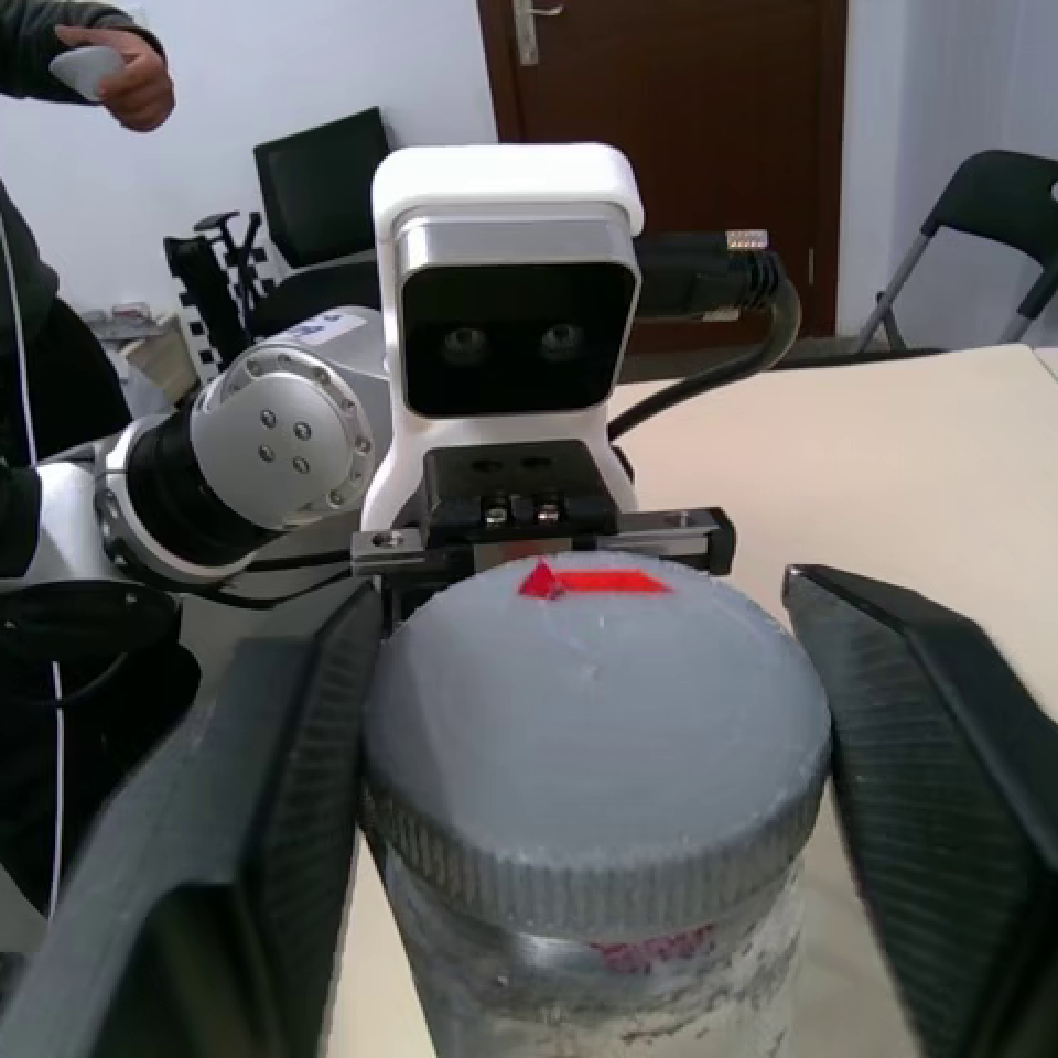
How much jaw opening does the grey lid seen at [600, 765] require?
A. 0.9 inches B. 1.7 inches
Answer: B
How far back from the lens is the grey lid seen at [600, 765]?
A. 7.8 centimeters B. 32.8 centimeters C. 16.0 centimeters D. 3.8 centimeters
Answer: A
